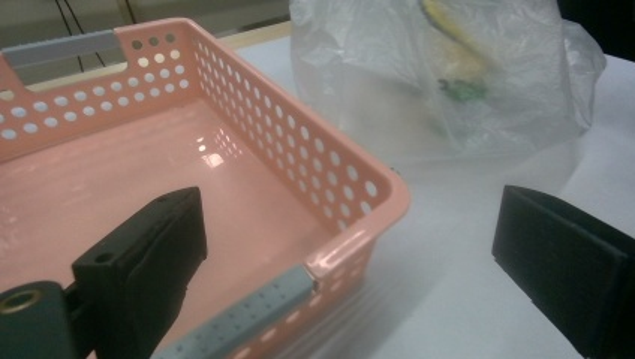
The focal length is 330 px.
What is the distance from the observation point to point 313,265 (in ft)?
0.416

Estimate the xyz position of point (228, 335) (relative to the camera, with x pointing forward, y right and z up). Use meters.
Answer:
(0.107, -0.030, -0.052)

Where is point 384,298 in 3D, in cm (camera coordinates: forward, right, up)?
(20.7, 4.2, -7.6)

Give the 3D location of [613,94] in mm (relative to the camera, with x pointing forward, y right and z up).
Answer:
(391, 357, 103)

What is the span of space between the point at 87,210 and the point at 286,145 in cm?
16.1

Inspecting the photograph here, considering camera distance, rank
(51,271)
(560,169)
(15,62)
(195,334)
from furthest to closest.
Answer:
(560,169) → (15,62) → (51,271) → (195,334)

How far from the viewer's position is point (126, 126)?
0.315 metres

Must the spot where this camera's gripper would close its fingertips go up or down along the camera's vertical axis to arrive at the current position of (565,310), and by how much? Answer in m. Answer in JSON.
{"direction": "down", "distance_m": 0.022}

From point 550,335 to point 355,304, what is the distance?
4.63 inches

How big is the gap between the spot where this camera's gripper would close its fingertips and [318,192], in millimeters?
110

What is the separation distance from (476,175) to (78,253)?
31.5 cm

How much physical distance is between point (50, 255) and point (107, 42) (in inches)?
7.18

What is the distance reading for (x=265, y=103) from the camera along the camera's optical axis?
23.6 centimetres

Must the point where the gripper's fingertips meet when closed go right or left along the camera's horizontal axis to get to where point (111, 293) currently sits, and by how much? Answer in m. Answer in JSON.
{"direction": "left", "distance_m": 0.046}

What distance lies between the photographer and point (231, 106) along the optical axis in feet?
0.960

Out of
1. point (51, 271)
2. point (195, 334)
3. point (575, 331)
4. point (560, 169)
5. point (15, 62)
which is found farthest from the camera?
point (560, 169)

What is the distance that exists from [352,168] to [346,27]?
6.33 inches

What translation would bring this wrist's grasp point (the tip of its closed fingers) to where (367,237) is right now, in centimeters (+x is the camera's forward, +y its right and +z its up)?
(2.5, 1.2, -1.7)

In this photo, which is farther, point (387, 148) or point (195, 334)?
point (387, 148)

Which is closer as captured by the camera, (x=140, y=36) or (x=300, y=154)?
(x=300, y=154)

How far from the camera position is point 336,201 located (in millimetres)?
207

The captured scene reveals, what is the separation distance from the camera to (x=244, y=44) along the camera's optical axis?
51.9 cm

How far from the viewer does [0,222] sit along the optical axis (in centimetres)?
23.6

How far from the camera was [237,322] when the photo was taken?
110 millimetres

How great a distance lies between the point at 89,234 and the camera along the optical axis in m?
0.231

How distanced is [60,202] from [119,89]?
118 mm
